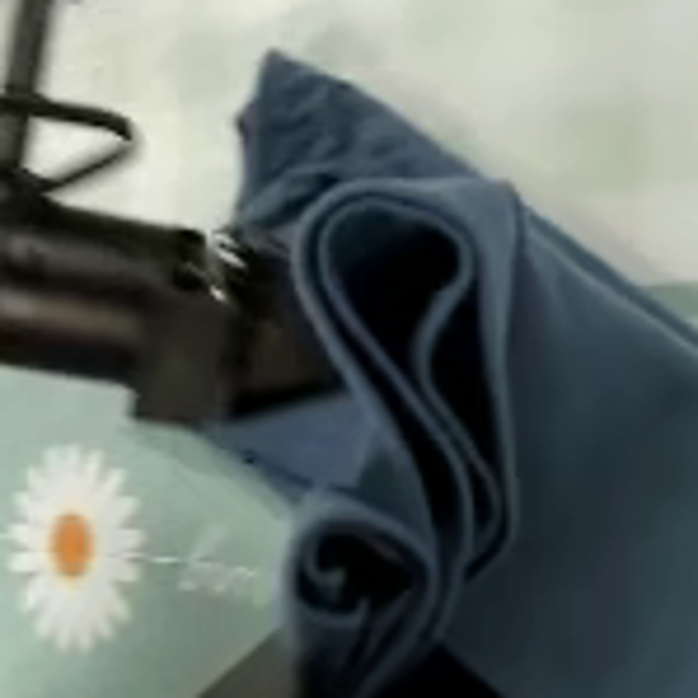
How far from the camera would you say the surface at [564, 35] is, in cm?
47.5 centimetres

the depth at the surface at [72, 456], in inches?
25.4 inches

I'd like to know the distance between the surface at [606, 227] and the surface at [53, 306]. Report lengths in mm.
229 millimetres

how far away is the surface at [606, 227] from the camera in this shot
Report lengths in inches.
17.9 inches

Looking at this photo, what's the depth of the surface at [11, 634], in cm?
66.2 centimetres

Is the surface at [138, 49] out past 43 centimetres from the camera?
yes

